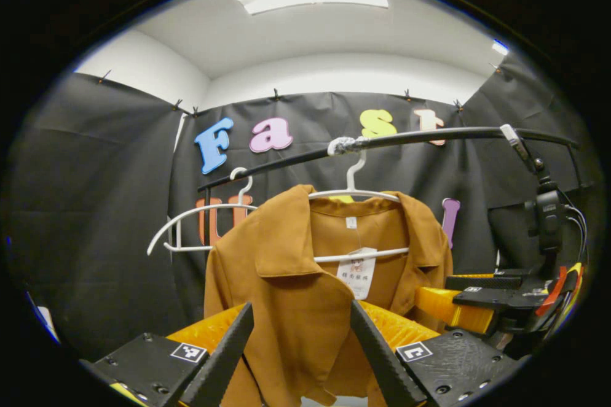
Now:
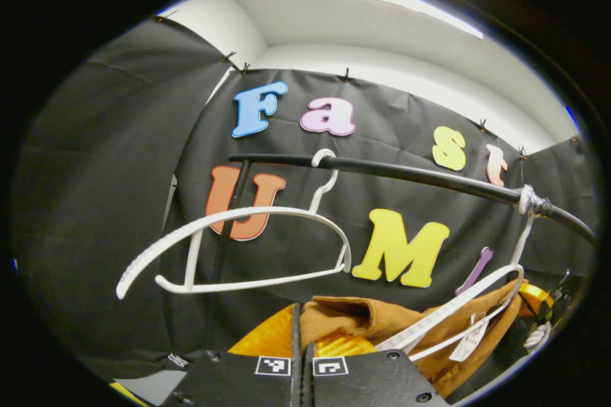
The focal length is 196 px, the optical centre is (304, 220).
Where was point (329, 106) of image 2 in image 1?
[268, 127]
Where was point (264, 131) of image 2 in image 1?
[225, 163]
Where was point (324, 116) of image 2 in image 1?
[266, 137]
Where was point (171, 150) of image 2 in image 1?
[160, 195]
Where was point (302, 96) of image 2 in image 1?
[246, 125]
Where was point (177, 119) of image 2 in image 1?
[156, 170]
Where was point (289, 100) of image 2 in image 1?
[236, 131]
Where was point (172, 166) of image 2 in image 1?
[164, 209]
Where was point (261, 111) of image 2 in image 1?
[218, 147]
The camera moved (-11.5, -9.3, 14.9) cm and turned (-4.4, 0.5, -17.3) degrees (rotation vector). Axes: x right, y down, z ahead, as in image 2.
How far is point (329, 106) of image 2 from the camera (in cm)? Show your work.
Same point in image 1: (268, 127)
Lens distortion: too large to triangulate
Depth ≈ 66.5 cm
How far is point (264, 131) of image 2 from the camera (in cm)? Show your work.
Same point in image 1: (225, 163)
Lens distortion: too large to triangulate
Depth ≈ 68.4 cm
